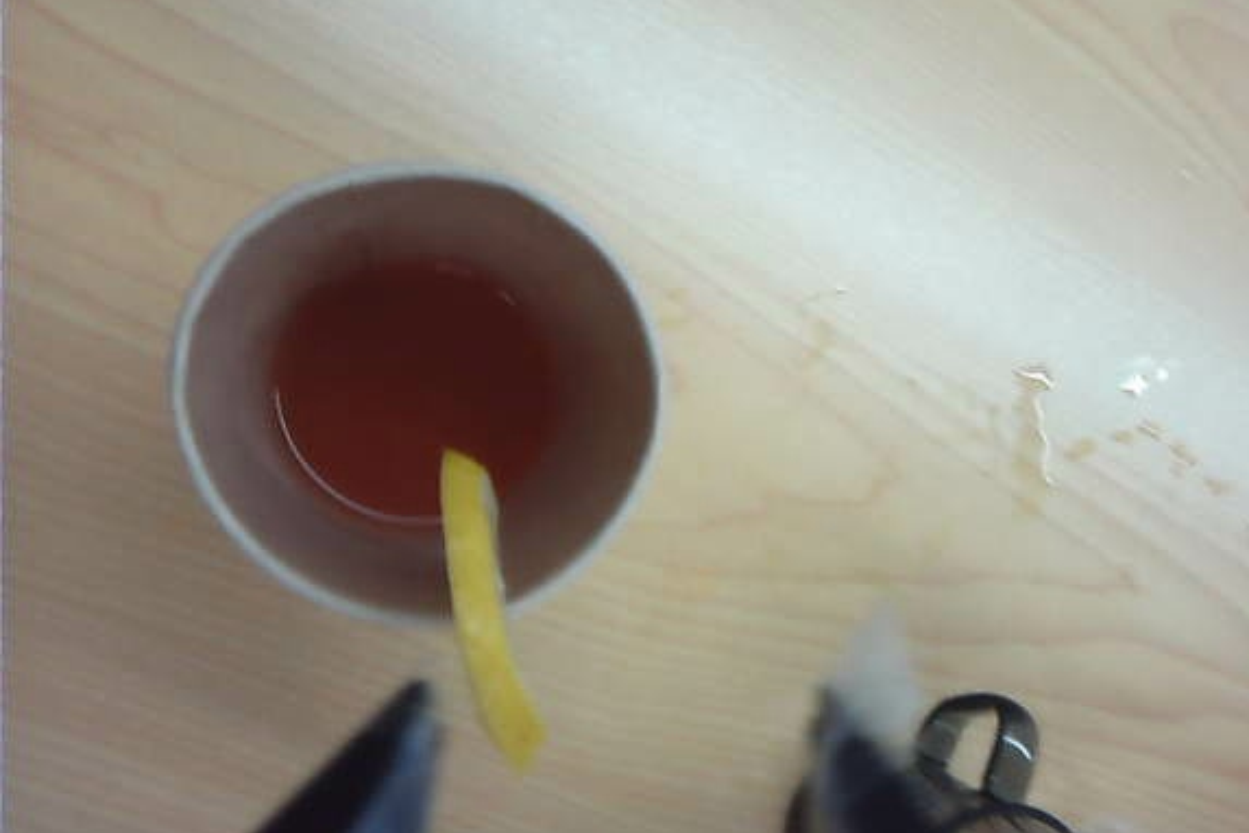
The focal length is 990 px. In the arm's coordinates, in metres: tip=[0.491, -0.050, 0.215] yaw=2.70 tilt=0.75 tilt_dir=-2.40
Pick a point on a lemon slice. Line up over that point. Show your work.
Lemon slice: pixel (506, 709)
Going straight down, the gripper lands at: (532, 645)
Gap right in the image ≈ -0.004 m
Gap up in the image ≈ -0.008 m
Image right, in the arm's axes = (cos(yaw), sin(yaw)) = (cos(2.70), sin(2.70)) = (-0.904, 0.427)
Image up, in the arm's axes = (-sin(yaw), cos(yaw)) = (-0.427, -0.904)
Move = gap right · image right + gap up · image up = -0.004 · (-0.904, 0.427) + (-0.008) · (-0.427, -0.904) = (0.007, 0.006) m
Goal = tip + move = (0.491, -0.050) + (0.007, 0.006) = (0.498, -0.044) m
Length of the move = √(0.007² + 0.006²) = 0.009 m
Lined up before the move (within 0.02 m)? 0.009 < 0.02, so yes
